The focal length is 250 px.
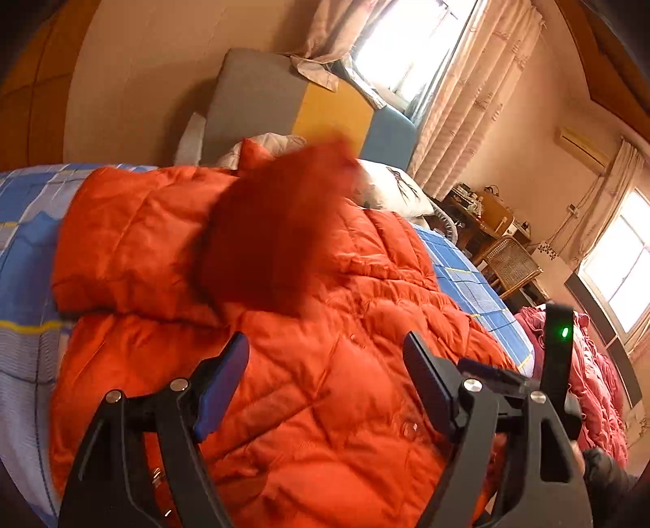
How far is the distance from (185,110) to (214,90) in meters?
0.358

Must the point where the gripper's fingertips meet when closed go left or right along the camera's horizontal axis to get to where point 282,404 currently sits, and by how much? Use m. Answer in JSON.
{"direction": "left", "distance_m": 0.028}

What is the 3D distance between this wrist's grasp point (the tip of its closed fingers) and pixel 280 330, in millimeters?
70

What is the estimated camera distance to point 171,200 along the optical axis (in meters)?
0.161

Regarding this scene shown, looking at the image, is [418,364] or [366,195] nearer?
[418,364]

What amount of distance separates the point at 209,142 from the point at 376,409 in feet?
3.314

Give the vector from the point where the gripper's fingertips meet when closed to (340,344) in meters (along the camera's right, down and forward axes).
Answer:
(0.014, 0.027, 0.080)

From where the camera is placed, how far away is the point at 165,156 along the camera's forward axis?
1.037m

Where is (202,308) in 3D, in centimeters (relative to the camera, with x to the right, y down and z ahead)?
(-7.8, 2.3, 14.8)

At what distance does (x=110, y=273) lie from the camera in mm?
116

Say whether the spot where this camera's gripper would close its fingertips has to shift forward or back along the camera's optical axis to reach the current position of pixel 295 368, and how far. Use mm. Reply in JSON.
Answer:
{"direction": "forward", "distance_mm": 42}

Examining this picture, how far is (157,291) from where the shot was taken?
13.0 cm

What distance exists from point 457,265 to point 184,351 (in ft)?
2.288

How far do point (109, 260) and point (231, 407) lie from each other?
12.4cm

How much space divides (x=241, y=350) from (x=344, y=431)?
0.097 metres

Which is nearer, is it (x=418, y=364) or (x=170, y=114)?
(x=418, y=364)

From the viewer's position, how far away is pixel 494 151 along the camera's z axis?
172.5 centimetres

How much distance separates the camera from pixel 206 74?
833mm

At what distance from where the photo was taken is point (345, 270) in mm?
308

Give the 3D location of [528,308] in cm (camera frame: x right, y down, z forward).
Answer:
(98.7, 17.4, 90.6)

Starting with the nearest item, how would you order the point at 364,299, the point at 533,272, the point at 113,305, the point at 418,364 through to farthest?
the point at 418,364 < the point at 113,305 < the point at 364,299 < the point at 533,272

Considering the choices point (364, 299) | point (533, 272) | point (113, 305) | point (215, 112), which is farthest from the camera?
point (533, 272)

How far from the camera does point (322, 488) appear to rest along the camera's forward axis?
10.3cm

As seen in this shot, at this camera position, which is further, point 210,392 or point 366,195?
point 366,195

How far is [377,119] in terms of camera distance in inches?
42.56

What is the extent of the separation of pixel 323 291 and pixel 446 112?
154.3 centimetres

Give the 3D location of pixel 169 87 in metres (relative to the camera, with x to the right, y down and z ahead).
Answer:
(-0.761, -0.909, 0.795)
